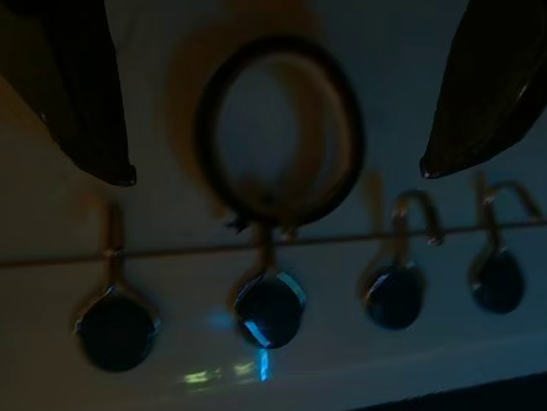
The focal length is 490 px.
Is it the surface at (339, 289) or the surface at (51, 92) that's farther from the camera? the surface at (339, 289)
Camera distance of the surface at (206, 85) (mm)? 117 millimeters
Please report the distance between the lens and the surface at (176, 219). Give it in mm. 119 millimeters
